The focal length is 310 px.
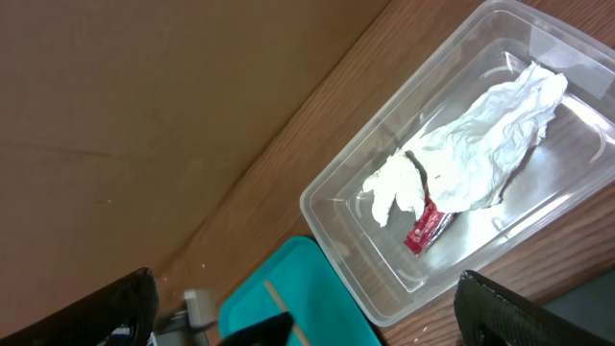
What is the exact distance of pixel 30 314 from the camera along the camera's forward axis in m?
0.648

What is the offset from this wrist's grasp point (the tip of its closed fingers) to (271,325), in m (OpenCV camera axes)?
(-0.037, 0.136, 0.250)

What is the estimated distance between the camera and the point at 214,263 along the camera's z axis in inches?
26.61

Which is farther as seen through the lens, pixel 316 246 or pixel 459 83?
pixel 316 246

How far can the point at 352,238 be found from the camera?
18.66 inches

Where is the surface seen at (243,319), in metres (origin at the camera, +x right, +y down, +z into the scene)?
(-0.119, 0.287, 0.603)

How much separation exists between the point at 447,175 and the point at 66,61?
43.9cm

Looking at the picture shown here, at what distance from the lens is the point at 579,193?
31.3 centimetres

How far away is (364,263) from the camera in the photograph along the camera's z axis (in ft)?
1.512

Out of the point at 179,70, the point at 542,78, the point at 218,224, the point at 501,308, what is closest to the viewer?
the point at 501,308

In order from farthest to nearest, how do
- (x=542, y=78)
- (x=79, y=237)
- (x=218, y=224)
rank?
(x=218, y=224) → (x=79, y=237) → (x=542, y=78)

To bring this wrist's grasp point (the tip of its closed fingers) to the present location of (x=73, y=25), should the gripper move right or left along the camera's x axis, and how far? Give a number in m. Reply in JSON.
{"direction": "left", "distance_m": 0.226}

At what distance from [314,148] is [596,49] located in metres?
0.368

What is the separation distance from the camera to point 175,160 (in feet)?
1.702

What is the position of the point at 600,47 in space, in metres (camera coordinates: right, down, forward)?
(0.241, -0.101, 0.252)

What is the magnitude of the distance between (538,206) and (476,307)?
13.04 inches

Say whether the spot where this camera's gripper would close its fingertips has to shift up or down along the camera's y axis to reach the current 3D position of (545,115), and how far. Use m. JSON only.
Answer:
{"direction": "up", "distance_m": 0.094}

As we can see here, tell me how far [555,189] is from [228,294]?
0.576 meters

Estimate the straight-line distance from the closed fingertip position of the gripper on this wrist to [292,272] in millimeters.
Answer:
466

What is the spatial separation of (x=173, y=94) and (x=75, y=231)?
12.24 inches

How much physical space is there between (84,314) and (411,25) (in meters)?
0.502

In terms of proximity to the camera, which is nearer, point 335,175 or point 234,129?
point 335,175

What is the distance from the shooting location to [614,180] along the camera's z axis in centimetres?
29.0

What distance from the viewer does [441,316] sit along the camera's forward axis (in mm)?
390

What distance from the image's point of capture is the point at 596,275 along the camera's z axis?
0.306 metres

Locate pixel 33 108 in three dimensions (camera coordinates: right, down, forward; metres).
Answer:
(-0.300, -0.070, 0.341)

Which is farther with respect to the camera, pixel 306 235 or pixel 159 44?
pixel 306 235
